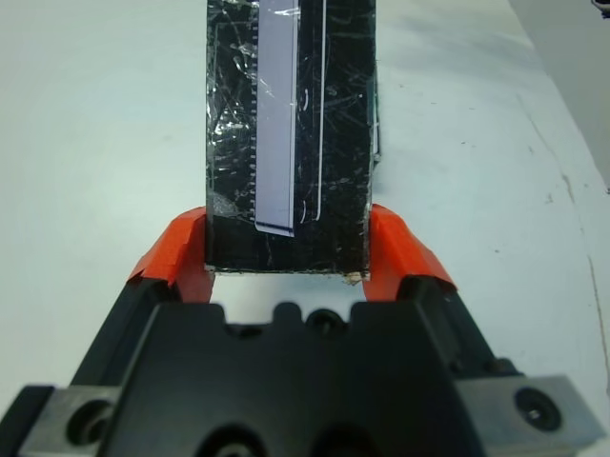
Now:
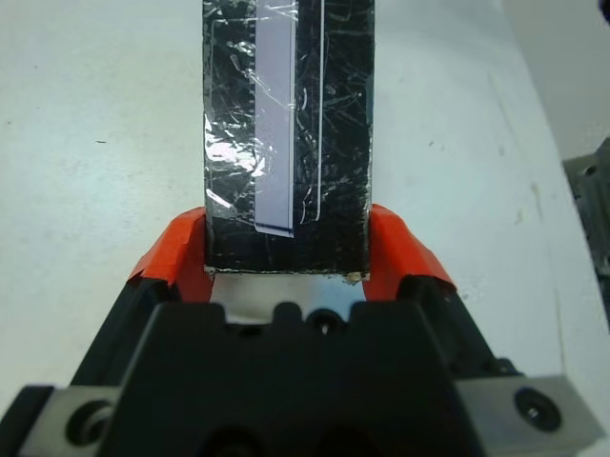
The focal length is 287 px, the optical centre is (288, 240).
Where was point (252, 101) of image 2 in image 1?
moved
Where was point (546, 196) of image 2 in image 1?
[578, 185]
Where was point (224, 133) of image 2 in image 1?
moved
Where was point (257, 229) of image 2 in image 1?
moved
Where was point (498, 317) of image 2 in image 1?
[526, 272]
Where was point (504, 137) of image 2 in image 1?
[534, 139]
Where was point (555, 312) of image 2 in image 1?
[587, 276]
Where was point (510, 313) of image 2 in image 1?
[539, 271]
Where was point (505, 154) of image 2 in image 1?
[535, 152]
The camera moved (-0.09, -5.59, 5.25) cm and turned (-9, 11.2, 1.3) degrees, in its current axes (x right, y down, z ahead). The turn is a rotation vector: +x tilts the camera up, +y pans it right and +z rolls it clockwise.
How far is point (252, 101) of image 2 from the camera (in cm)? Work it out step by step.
In image 1: it moved, so can't triangulate
Depth by eye ≈ 10.4 cm
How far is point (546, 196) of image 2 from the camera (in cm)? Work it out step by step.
In image 1: (578, 185)
Lens distortion: too large to triangulate
Depth by eye ≈ 20.5 cm
